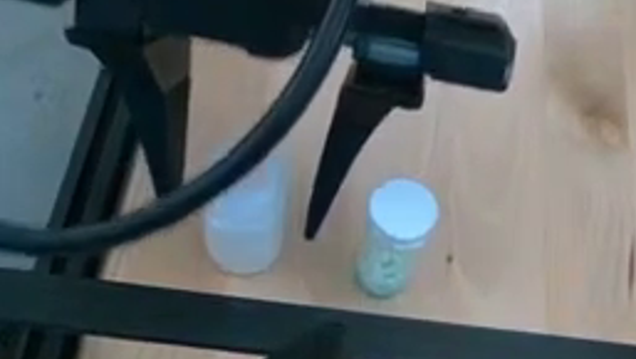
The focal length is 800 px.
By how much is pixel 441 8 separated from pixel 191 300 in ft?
0.592

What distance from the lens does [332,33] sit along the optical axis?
0.228 meters

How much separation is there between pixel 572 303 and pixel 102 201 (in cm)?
21.5

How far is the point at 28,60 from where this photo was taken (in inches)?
55.95

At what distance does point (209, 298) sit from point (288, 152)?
24.2cm

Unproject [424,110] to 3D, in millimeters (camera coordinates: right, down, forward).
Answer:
(55, -35, 406)

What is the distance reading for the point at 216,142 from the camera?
0.390m

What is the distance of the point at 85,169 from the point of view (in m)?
0.374

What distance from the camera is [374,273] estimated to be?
332mm

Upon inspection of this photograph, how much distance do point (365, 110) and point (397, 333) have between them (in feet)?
0.514

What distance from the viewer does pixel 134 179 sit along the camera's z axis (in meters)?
0.379

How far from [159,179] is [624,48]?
26.9 centimetres

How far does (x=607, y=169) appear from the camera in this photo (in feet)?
1.295

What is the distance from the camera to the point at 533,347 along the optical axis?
14.8cm

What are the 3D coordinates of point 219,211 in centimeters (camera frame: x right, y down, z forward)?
(-3.6, 1.3, 31.2)

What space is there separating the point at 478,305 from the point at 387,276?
5.1cm

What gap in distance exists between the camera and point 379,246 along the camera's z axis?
310mm

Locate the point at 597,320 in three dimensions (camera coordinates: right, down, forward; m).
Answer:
(0.128, 0.064, 0.351)
